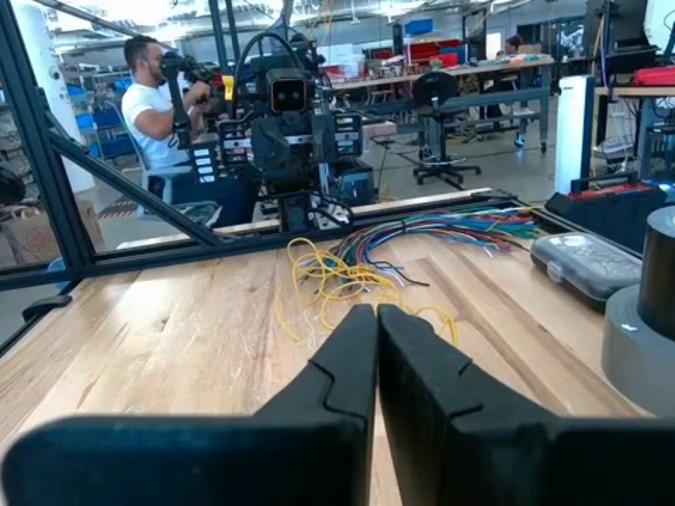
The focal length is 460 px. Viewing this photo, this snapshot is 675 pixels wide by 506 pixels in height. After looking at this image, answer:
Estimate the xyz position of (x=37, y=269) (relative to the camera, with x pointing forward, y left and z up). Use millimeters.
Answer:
(761, 508, -27)

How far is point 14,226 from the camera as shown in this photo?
321.4 centimetres

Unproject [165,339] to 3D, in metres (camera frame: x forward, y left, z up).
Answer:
(0.506, 0.192, -0.097)

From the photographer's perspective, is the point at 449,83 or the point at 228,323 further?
the point at 449,83

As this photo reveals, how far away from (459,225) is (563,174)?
79.59 inches

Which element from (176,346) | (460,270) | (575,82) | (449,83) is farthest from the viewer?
(449,83)

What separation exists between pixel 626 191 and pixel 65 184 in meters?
2.247

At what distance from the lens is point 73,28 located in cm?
383.6

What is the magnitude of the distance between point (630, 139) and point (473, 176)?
1232 millimetres

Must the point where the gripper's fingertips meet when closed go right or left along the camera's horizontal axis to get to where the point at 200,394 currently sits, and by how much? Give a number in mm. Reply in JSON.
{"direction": "left", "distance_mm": 132}

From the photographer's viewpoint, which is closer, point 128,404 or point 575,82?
point 128,404

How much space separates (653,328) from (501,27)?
16.723 feet

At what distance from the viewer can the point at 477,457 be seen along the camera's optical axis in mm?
51

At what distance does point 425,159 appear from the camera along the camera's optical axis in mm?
4289

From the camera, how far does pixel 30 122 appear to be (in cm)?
63.8

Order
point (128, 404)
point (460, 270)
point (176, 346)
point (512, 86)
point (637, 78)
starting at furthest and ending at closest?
1. point (512, 86)
2. point (637, 78)
3. point (460, 270)
4. point (176, 346)
5. point (128, 404)

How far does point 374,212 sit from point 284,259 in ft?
0.651

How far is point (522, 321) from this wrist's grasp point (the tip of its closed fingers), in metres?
0.384

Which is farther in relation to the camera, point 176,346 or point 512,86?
point 512,86

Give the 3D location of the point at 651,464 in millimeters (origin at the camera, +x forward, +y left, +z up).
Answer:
(34, -24, -16)

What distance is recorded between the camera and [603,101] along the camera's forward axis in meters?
3.341

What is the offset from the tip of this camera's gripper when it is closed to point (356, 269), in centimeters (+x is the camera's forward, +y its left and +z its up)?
(49.1, -1.5, -0.3)

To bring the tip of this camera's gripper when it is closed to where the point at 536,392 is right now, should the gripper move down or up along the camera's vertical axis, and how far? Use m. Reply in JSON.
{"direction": "down", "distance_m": 0.090}

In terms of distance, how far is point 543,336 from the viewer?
42.1cm

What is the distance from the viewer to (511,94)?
4.363 metres

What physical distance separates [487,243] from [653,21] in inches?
155.13

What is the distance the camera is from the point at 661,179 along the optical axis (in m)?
3.010
